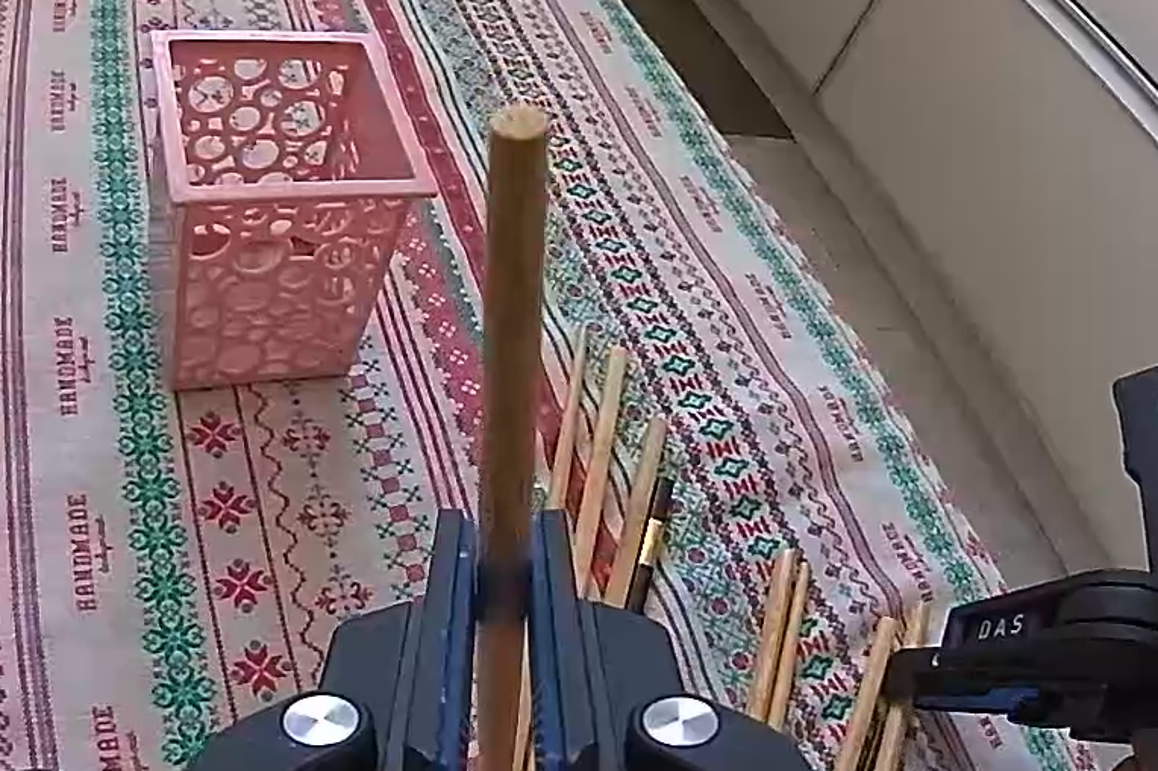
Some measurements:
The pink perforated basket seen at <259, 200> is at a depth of 24.4 centimeters.
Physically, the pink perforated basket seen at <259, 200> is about 11.7 centimeters in length.
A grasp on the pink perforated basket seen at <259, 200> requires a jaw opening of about 7.2 centimeters.
